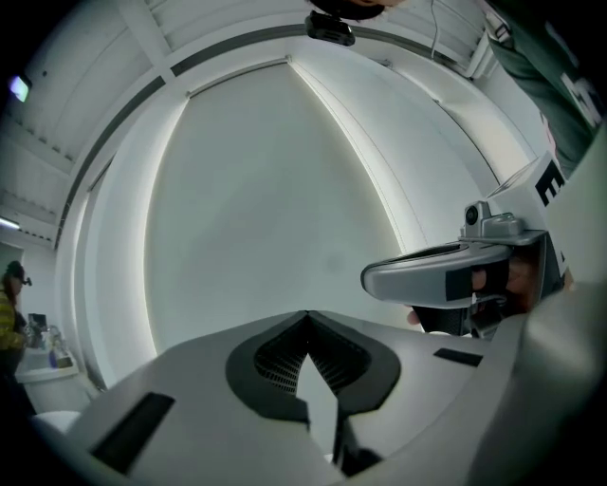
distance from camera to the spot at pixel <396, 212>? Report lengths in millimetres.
300
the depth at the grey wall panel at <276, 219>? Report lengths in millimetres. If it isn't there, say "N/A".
336
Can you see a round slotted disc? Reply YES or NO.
NO
